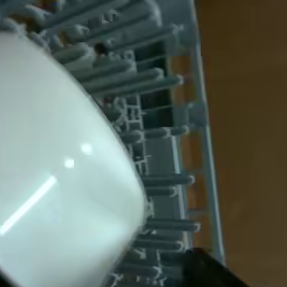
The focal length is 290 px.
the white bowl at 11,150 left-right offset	left: 0.026 metres
